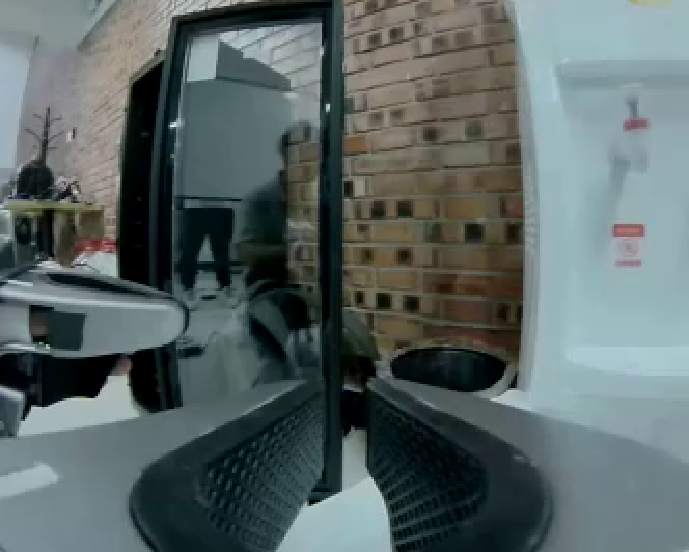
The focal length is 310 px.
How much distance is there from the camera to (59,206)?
1616 millimetres

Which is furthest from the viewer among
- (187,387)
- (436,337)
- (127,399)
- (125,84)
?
(125,84)

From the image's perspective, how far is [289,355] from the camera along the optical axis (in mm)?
615

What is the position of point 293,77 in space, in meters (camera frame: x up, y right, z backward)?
(0.382, -0.100, -0.527)

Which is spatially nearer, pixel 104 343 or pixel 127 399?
pixel 104 343

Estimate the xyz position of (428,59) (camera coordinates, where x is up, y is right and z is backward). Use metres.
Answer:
(0.545, 0.218, -0.663)

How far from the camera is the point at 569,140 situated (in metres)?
0.244

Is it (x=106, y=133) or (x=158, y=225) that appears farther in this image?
(x=106, y=133)

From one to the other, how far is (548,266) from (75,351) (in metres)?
0.363

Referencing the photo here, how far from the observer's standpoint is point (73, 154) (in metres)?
2.214

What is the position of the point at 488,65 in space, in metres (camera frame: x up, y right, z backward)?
(0.486, 0.345, -0.595)

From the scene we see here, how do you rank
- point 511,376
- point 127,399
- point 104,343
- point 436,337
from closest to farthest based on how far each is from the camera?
point 104,343 < point 511,376 < point 436,337 < point 127,399

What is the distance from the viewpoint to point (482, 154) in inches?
25.38

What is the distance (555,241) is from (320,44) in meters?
0.530

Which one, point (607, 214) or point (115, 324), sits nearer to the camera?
point (115, 324)

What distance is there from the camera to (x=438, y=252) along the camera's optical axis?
2.401 ft

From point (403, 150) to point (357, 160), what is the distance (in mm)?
133

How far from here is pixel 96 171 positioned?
6.056 feet

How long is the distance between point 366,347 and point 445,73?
2.378 ft

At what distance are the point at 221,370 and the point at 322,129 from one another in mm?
527

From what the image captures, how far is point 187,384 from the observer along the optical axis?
61.7cm

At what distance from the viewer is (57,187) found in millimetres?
1666

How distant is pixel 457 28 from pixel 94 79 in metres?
2.928
